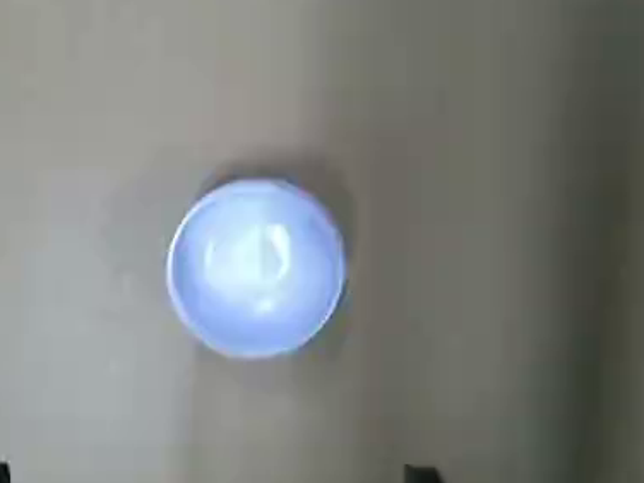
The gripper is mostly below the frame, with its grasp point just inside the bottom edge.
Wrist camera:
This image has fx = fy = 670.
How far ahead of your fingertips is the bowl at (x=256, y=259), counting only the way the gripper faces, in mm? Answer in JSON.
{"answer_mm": 395}

